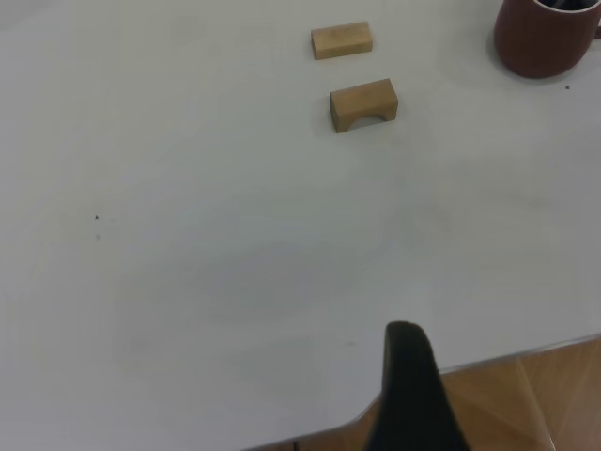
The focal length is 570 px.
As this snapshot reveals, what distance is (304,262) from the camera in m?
0.51

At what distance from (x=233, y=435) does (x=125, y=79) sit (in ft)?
1.23

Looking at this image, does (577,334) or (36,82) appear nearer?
(577,334)

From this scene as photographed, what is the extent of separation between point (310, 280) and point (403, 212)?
10.7cm

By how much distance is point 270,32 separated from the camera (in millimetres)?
621

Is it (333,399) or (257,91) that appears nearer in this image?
(333,399)

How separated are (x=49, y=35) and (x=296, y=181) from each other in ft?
1.07

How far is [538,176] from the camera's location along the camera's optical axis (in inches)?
21.11

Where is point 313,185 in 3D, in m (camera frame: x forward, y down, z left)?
(0.540, -0.044, -0.006)

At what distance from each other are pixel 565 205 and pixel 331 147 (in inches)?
8.63

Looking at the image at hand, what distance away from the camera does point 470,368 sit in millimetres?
468

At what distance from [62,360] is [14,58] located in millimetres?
340

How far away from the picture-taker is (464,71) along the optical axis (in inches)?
23.23

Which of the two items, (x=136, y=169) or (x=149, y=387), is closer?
(x=149, y=387)

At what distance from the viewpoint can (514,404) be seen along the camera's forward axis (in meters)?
1.34

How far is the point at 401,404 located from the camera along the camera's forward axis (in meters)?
0.10

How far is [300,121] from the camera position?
57.1cm

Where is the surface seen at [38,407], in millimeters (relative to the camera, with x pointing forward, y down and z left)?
(463, 140, 214)

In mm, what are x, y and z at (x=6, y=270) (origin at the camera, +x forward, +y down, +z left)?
(514, 34, 266)

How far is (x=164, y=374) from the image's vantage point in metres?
0.47

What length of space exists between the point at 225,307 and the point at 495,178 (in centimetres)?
27.4
